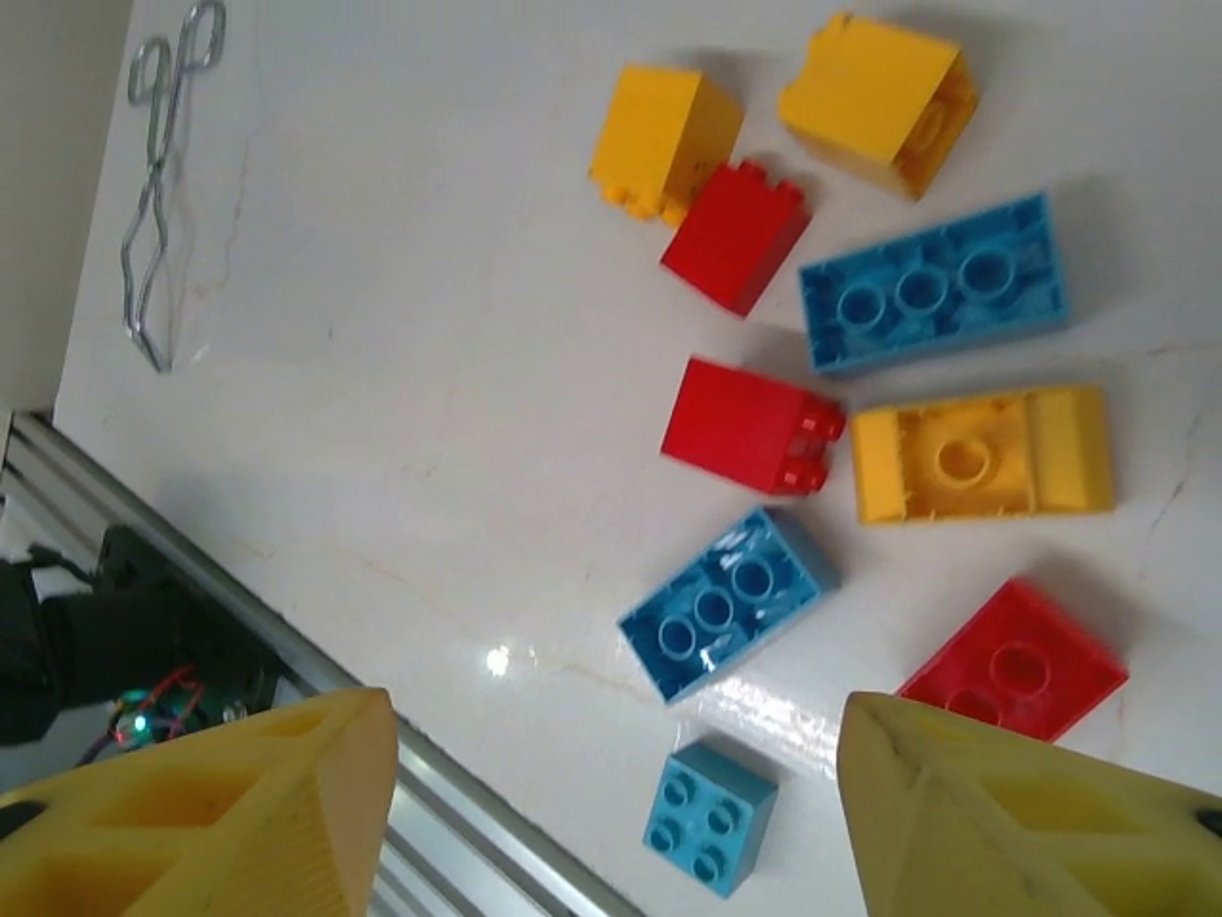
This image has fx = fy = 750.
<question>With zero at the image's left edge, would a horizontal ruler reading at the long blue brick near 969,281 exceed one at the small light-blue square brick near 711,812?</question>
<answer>yes</answer>
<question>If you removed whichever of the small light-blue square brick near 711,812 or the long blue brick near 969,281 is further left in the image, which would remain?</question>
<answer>the long blue brick</answer>
